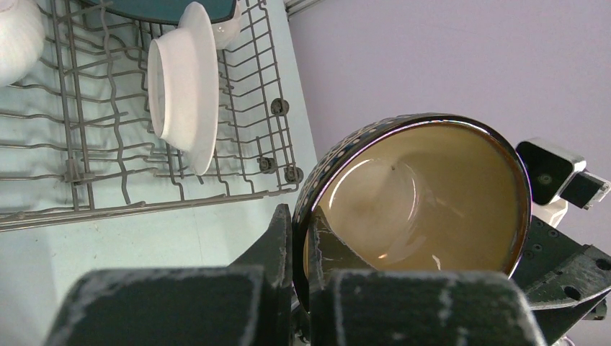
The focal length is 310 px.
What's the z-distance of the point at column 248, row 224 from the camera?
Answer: 53.2 centimetres.
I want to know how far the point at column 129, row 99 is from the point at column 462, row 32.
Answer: 70.9 centimetres.
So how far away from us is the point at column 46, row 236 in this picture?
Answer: 28.3 centimetres.
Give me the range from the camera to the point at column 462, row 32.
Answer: 71.3 centimetres.
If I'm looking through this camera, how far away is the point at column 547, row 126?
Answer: 65.2 centimetres.
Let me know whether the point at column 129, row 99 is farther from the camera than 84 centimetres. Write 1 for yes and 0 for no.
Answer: 0
